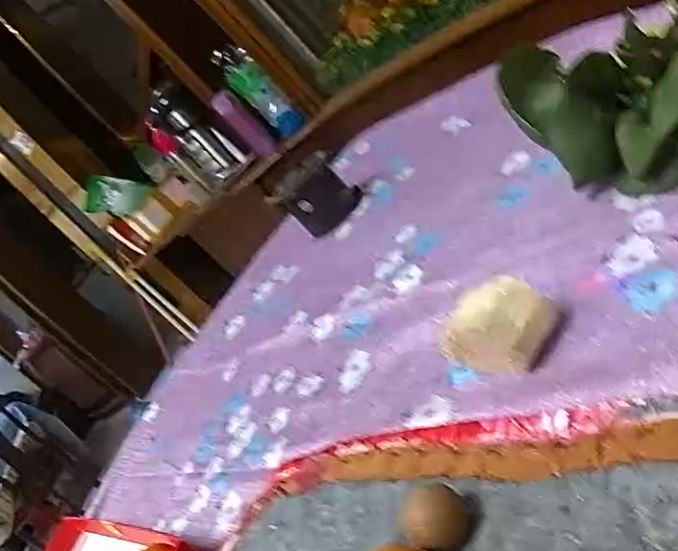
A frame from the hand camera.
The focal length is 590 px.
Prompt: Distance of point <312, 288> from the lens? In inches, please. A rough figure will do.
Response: ~19 in.

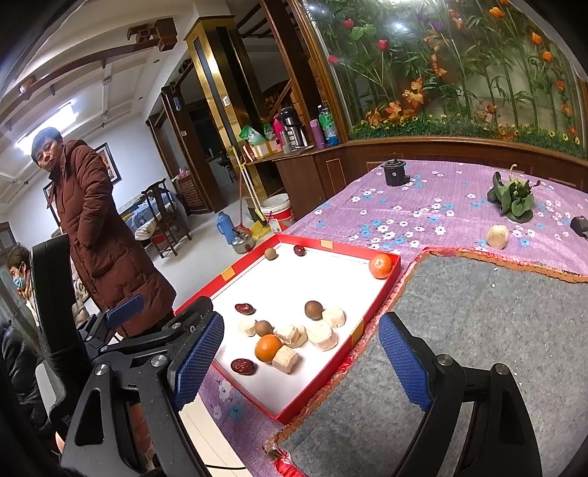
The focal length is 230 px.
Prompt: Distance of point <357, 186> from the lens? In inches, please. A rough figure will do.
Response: ~24 in.

